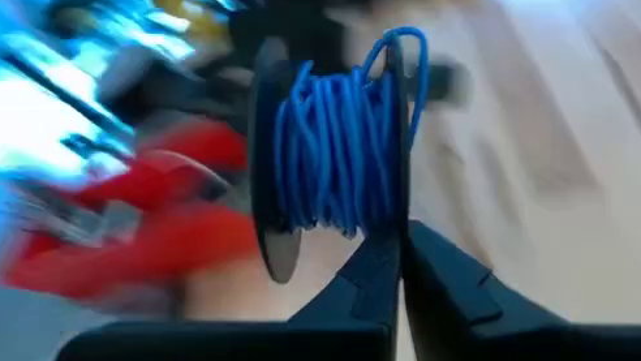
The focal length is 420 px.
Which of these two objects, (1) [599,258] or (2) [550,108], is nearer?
(1) [599,258]

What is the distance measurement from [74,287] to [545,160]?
18.50 inches

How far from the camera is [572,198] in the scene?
0.29m

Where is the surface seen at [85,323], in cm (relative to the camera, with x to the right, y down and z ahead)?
(-23.5, 14.4, 44.3)

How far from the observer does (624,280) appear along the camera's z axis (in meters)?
0.25

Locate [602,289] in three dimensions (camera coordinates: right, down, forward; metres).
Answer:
(0.178, 0.069, 0.250)

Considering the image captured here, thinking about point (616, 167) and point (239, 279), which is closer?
point (616, 167)

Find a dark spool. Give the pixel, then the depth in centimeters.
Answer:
(276, 157), 11.3 centimeters

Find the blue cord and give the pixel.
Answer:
(345, 150)

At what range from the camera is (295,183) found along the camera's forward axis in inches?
4.51

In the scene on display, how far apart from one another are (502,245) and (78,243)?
15.93 inches

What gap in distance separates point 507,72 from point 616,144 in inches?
5.03

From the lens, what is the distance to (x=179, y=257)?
40.5cm

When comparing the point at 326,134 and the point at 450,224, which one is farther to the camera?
the point at 450,224

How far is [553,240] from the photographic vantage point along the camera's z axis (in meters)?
0.28

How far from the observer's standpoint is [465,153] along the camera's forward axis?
0.36 meters

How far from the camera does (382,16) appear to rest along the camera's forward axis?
0.55 m

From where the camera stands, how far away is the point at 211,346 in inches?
1.40

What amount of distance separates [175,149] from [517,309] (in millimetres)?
405
